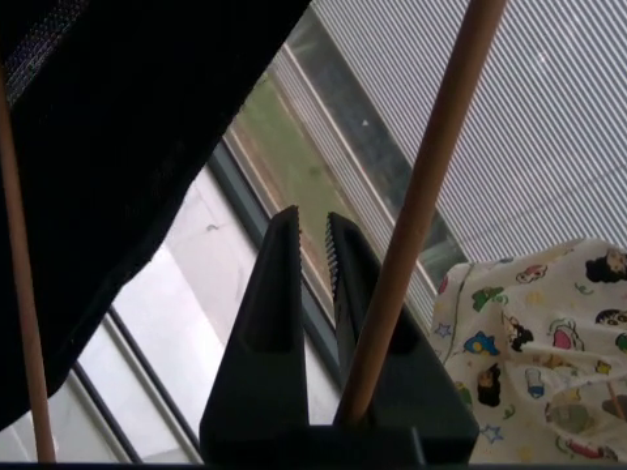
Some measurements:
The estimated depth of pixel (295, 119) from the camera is 1342 mm.
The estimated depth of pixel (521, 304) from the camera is 613 mm.
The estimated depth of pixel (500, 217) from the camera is 1186 mm.
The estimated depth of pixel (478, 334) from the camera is 626 mm.
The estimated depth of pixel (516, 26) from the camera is 1031 mm.
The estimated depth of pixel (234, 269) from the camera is 1327 mm.
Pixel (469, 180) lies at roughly 1158 mm from the camera.
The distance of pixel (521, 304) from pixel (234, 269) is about 896 mm.
